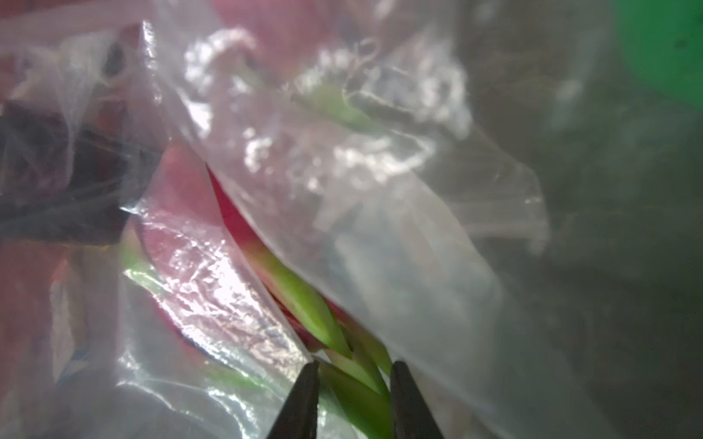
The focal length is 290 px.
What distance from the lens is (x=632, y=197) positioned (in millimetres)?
106

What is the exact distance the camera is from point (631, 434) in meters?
0.094

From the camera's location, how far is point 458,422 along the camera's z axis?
12.2cm

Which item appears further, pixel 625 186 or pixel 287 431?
pixel 625 186

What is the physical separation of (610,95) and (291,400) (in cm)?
15.5

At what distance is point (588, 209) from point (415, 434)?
103 millimetres

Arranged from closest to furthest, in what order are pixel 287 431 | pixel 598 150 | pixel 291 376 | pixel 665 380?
1. pixel 287 431
2. pixel 665 380
3. pixel 598 150
4. pixel 291 376

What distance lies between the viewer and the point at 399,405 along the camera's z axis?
0.250 feet

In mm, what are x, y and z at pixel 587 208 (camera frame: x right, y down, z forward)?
(92, -4, 112)

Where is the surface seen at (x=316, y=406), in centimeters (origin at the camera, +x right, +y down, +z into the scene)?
(-1.1, 5.3, 9.0)

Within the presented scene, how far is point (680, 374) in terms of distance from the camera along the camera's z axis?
0.091 meters

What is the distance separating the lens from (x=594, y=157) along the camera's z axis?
0.114 m

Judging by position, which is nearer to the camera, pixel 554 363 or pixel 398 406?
pixel 398 406

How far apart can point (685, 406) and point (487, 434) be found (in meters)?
0.062

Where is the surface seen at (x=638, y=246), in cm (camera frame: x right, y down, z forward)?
(10.2, 0.9, 10.2)

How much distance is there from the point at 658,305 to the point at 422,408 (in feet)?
0.295

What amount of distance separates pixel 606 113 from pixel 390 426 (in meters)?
0.145

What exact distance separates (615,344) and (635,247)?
3.3 cm

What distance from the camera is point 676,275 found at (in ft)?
0.314

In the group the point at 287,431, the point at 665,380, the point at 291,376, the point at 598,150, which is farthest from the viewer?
the point at 291,376

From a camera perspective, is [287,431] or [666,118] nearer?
[287,431]

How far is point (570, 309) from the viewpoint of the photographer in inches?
4.30

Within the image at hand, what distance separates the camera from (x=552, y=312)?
0.112 meters
